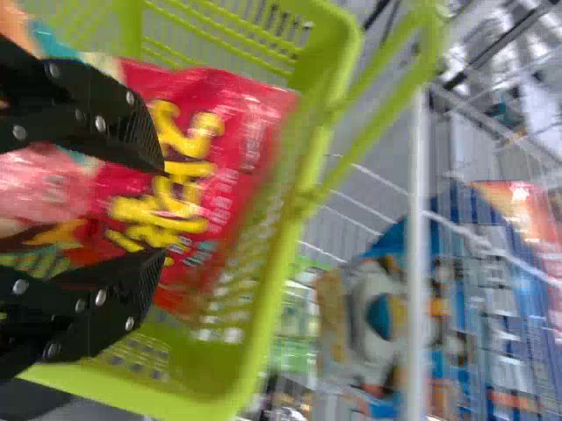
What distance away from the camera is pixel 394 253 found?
43.7 centimetres

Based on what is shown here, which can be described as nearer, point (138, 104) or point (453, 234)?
point (138, 104)

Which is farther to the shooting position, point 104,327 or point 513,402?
point 513,402

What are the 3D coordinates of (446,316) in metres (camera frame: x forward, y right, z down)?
(0.350, 0.165, 0.110)

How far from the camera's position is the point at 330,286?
486mm

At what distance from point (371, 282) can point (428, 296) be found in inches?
3.05

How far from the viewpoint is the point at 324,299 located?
0.488 meters

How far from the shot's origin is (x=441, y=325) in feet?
1.148

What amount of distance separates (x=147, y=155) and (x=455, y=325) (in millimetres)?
328

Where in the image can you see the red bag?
(189,167)

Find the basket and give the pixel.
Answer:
(329, 115)

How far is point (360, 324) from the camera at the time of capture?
419 millimetres

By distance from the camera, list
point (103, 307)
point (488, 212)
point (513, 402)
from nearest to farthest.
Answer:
point (103, 307), point (513, 402), point (488, 212)

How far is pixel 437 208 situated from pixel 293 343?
42.3cm

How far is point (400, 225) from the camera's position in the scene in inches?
18.03

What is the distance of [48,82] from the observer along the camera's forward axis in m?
0.102

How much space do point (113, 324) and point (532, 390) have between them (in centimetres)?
34.4

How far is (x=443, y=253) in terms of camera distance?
0.385 metres

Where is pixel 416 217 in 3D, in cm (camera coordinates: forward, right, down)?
(25.1, 9.5, 0.6)
